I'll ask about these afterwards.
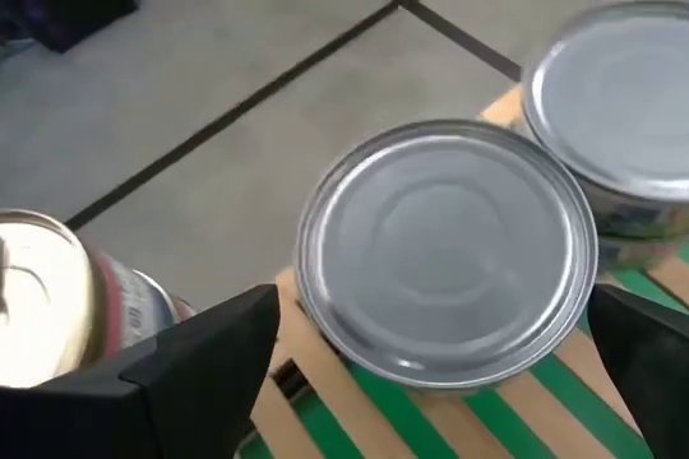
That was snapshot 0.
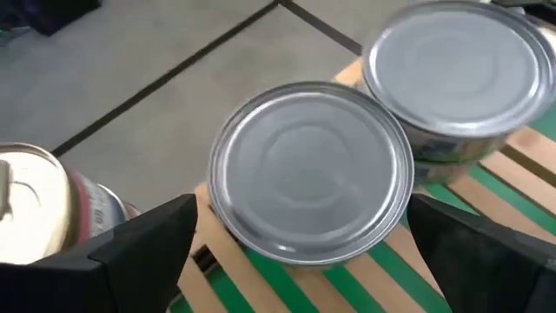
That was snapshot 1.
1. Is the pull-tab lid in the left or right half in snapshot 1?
left
